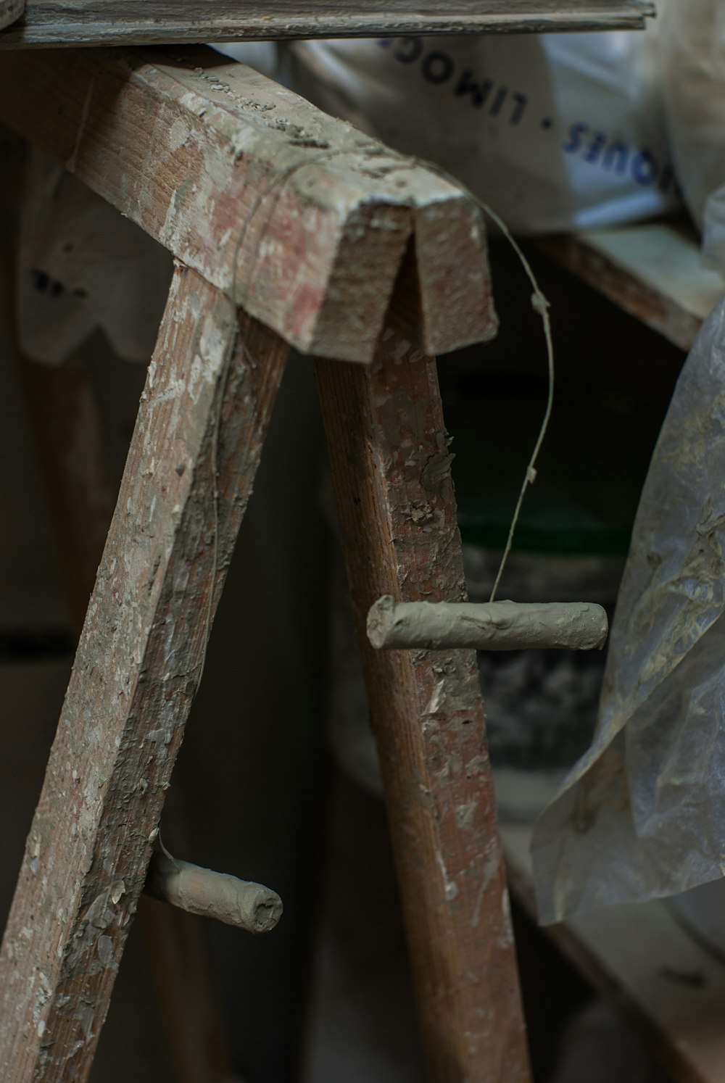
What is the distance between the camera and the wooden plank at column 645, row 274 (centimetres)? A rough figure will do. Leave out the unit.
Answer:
95
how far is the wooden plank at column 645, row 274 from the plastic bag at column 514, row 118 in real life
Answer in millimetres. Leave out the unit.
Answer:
133
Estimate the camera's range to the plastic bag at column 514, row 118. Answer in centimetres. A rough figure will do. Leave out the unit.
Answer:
99
